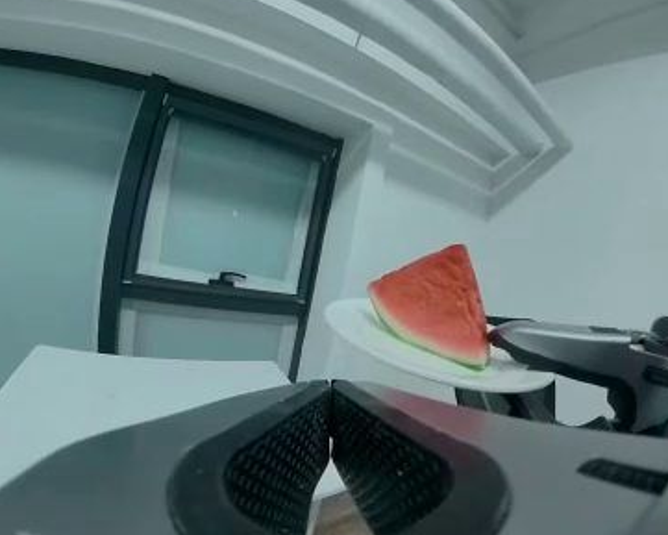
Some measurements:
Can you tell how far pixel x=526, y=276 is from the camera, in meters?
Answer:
1.38 meters
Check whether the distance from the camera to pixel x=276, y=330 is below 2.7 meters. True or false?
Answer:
True
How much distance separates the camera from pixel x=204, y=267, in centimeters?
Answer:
119 centimeters
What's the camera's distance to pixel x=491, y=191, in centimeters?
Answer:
161 centimeters
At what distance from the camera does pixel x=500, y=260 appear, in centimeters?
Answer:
153 centimeters
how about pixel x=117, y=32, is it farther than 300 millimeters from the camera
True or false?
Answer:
True
